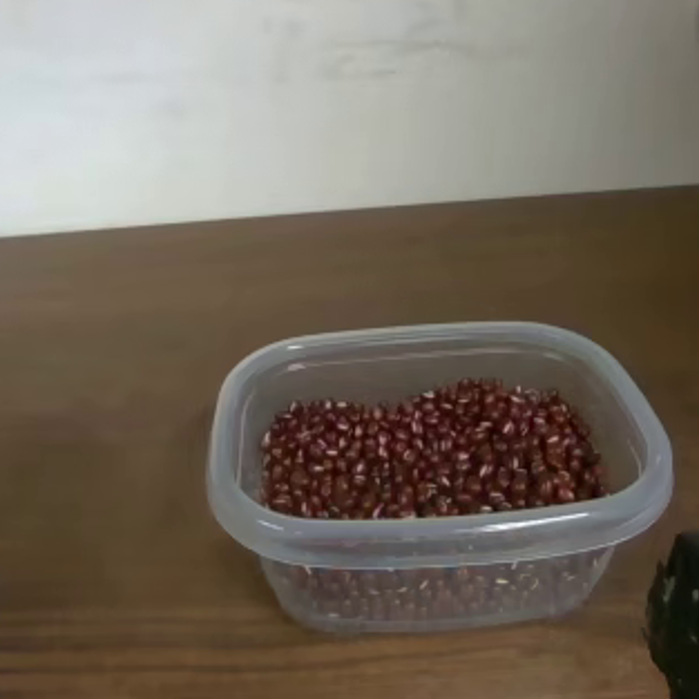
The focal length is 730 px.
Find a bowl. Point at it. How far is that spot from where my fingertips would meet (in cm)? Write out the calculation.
Where the fingertips would meet: pixel (315, 562), depth ≈ 9.5 cm
Bowl: pixel (360, 575), depth ≈ 24.2 cm
Ahead = object depth − fingertip depth = 24.2 − 9.5 = 14.7 cm
Right of the fingertips ≈ 1.5 cm
Down from the fingertips ≈ 5.8 cm
Distance = √(ahead² + right² + down²) = √(14.7² + 1.5² + 5.8²) = 15.9 cm
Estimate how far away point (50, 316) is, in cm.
50.3
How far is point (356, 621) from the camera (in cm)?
26.5
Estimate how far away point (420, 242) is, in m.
0.567
